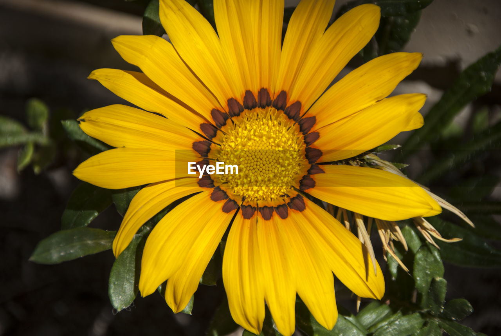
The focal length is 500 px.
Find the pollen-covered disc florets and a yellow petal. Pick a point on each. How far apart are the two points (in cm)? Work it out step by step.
Pollen-covered disc florets: pixel (261, 154), depth ~ 11.9 cm
Yellow petal: pixel (373, 192), depth ~ 10.1 cm
Offset in the image plane ~ 2.4 cm
Depth offset = 11.9 - 10.1 = 1.8 cm
Distance = sqrt(offset in the image plane**2 + depth offset**2) = sqrt(2.4**2 + 1.8**2) = 3.0 cm
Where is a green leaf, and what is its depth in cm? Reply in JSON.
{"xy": [71, 244], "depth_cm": 10.9}
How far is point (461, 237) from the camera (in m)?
0.13
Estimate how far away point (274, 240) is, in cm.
11.1
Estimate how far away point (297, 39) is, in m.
0.11
